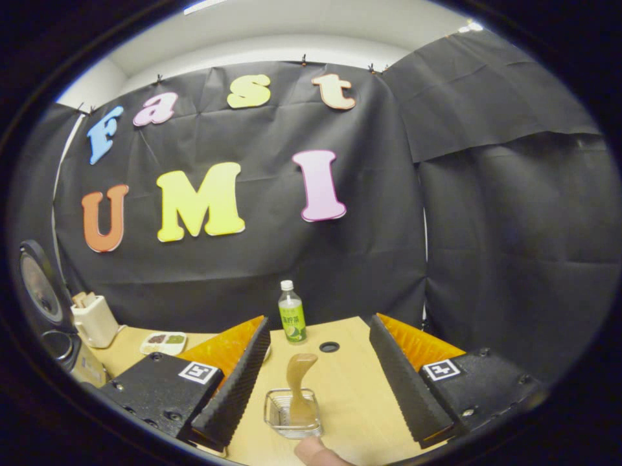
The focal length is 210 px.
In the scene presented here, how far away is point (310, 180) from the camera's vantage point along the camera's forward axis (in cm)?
73.8

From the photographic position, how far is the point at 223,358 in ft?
0.26

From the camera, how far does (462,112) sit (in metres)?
0.47

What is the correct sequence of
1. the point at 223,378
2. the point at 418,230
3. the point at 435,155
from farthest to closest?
1. the point at 418,230
2. the point at 435,155
3. the point at 223,378

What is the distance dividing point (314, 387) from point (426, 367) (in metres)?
0.42

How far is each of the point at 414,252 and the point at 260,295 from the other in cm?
65.4

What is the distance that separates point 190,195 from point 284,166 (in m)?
0.38

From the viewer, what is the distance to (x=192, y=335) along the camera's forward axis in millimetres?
547

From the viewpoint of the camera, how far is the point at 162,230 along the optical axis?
64.6cm

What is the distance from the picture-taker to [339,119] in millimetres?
763

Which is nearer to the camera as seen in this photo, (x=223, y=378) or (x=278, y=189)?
(x=223, y=378)

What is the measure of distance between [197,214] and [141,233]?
0.27m

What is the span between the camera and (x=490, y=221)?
499 millimetres

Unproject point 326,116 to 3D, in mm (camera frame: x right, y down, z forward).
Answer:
(67, -574, 763)

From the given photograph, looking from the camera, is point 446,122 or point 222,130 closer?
point 446,122

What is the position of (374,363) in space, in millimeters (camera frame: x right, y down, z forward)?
(153, 357, 391)

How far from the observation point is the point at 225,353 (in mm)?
85

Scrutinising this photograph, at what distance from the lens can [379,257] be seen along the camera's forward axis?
2.577ft

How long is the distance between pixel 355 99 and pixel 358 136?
27.3 cm

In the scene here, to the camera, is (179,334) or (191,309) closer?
(179,334)

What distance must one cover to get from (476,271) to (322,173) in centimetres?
70.9

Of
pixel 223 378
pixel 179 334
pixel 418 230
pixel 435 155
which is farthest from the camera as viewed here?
pixel 418 230

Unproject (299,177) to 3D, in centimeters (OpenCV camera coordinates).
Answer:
(-4.5, -23.6, 74.4)
